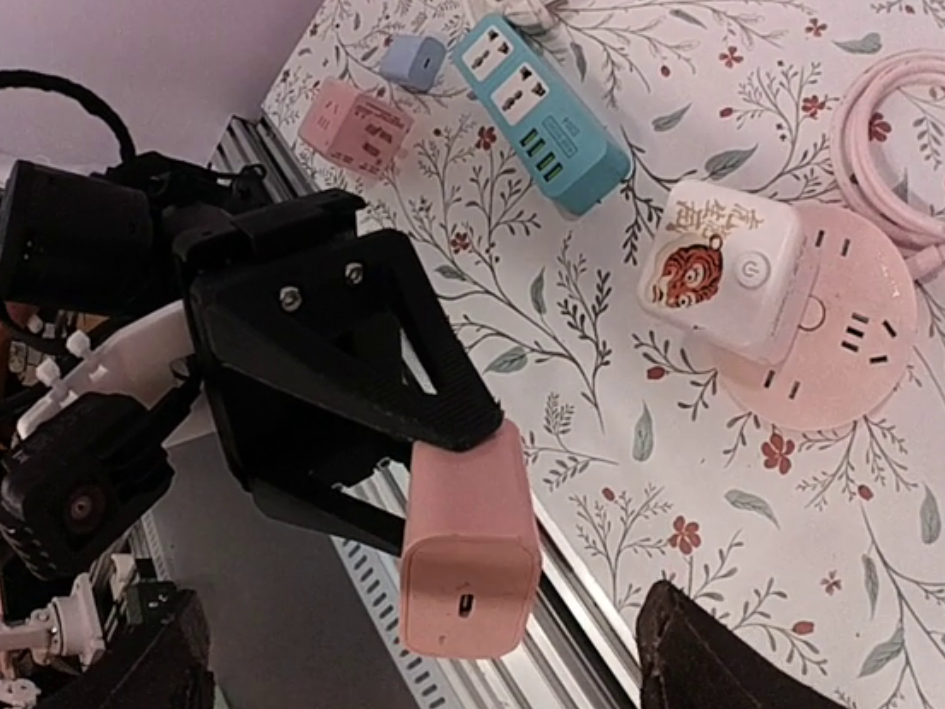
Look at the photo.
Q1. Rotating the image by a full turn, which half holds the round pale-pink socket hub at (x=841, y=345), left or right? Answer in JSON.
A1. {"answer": "right"}

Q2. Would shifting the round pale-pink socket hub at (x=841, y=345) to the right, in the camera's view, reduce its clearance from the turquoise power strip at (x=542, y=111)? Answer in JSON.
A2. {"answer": "no"}

